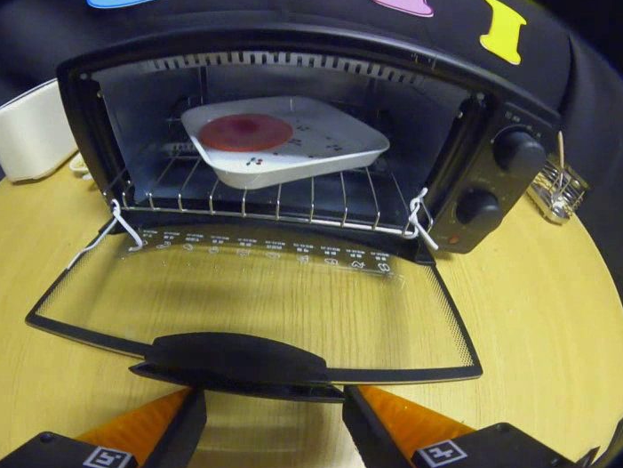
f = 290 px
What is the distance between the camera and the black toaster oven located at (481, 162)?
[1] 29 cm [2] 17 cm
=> [2]
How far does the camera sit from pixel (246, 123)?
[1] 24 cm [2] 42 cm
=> [1]
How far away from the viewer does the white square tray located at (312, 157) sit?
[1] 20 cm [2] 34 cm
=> [1]
